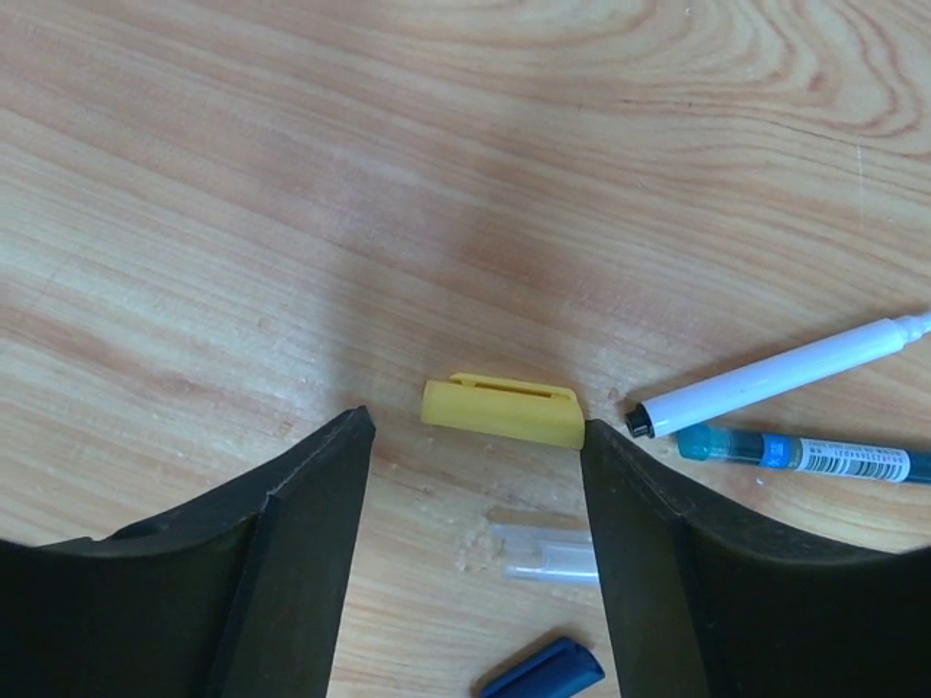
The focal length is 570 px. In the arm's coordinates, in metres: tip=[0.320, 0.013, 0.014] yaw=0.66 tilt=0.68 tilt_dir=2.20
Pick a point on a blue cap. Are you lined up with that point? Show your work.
Blue cap: pixel (546, 672)
Where the gripper would land if lowered vertically: (471, 424)
Offset right in the picture: about 0.024 m
Offset up in the picture: about -0.075 m
Picture right, in the arm's axes = (cos(yaw), sin(yaw)) = (cos(0.66), sin(0.66)) = (0.790, 0.613)
Picture up, in the arm's axes = (-sin(yaw), cos(yaw)) = (-0.613, 0.790)
Move = offset right * picture right + offset up * picture up = 0.024 * (0.790, 0.613) + (-0.075) * (-0.613, 0.790) = (0.065, -0.045) m
Goal = tip + move = (0.320, 0.013) + (0.065, -0.045) = (0.385, -0.032) m
Distance to move = sqrt(0.065^2 + (-0.045)^2) = 0.079 m
Lined up (within 0.02 m)? 0.079 >= 0.02, so no
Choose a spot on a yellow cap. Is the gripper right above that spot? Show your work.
Yellow cap: pixel (502, 412)
Where the gripper would land if lowered vertically: (471, 424)
Offset right in the picture: about 0.007 m
Offset up in the picture: about 0.004 m
Picture right, in the arm's axes = (cos(yaw), sin(yaw)) = (cos(0.66), sin(0.66)) = (0.790, 0.613)
Picture up, in the arm's axes = (-sin(yaw), cos(yaw)) = (-0.613, 0.790)
Move = offset right * picture right + offset up * picture up = 0.007 * (0.790, 0.613) + 0.004 * (-0.613, 0.790) = (0.003, 0.007) m
Goal = tip + move = (0.320, 0.013) + (0.003, 0.007) = (0.323, 0.020) m
Distance to move = sqrt(0.003^2 + 0.007^2) = 0.008 m
Lined up (within 0.02 m)? 0.008 < 0.02, so yes
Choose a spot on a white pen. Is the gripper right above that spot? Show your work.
White pen: pixel (786, 378)
Where the gripper would land if lowered vertically: (471, 424)
Offset right in the picture: about 0.079 m
Offset up in the picture: about 0.016 m
Picture right, in the arm's axes = (cos(yaw), sin(yaw)) = (cos(0.66), sin(0.66)) = (0.790, 0.613)
Picture up, in the arm's axes = (-sin(yaw), cos(yaw)) = (-0.613, 0.790)
Move = offset right * picture right + offset up * picture up = 0.079 * (0.790, 0.613) + 0.016 * (-0.613, 0.790) = (0.053, 0.061) m
Goal = tip + move = (0.320, 0.013) + (0.053, 0.061) = (0.373, 0.074) m
Distance to move = sqrt(0.053^2 + 0.061^2) = 0.081 m
Lined up (within 0.02 m)? 0.081 >= 0.02, so no
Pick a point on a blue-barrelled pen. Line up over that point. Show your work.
Blue-barrelled pen: pixel (808, 454)
Where the gripper would land if lowered vertically: (471, 424)
Offset right in the picture: about 0.088 m
Offset up in the picture: about -0.005 m
Picture right, in the arm's axes = (cos(yaw), sin(yaw)) = (cos(0.66), sin(0.66)) = (0.790, 0.613)
Picture up, in the arm's axes = (-sin(yaw), cos(yaw)) = (-0.613, 0.790)
Move = offset right * picture right + offset up * picture up = 0.088 * (0.790, 0.613) + (-0.005) * (-0.613, 0.790) = (0.073, 0.050) m
Goal = tip + move = (0.320, 0.013) + (0.073, 0.050) = (0.393, 0.063) m
Distance to move = sqrt(0.073^2 + 0.050^2) = 0.088 m
Lined up before the move (within 0.02 m)? 0.088 >= 0.02, so no
